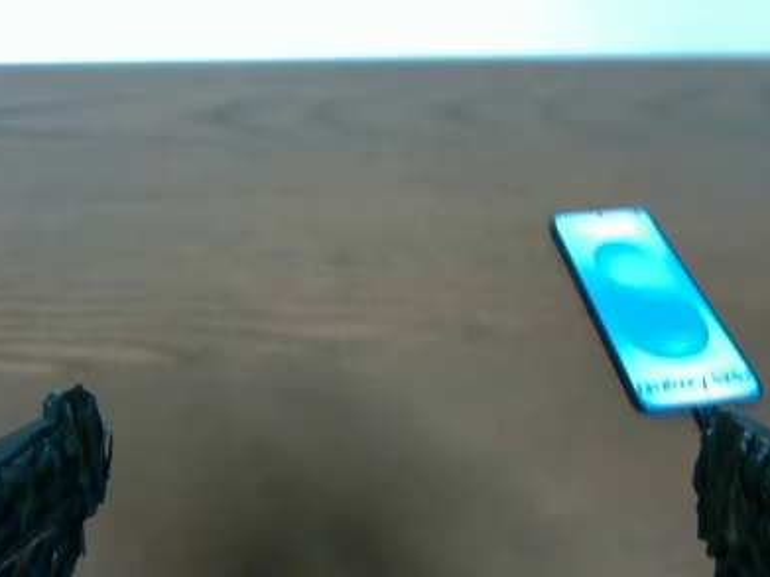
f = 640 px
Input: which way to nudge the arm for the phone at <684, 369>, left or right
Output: Right.
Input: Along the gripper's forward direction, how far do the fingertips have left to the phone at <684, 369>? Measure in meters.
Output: About 0.215 m.
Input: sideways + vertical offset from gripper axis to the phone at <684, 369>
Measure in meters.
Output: Right by 0.158 m, then down by 0.159 m.
